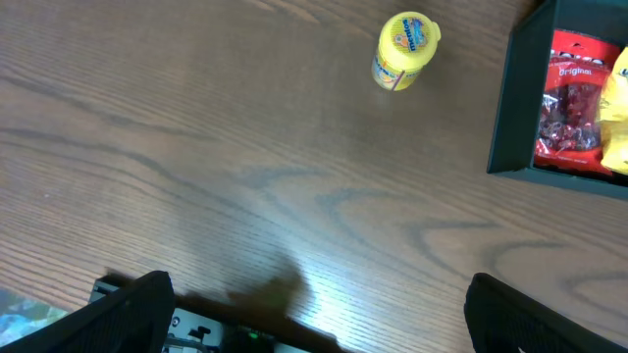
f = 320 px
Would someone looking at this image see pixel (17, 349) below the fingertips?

Yes.

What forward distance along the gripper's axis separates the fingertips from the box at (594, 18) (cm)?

About 29.6 cm.

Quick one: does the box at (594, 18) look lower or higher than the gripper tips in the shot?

Higher.

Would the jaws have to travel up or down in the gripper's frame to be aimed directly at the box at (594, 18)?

Up.

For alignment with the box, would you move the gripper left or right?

Right.

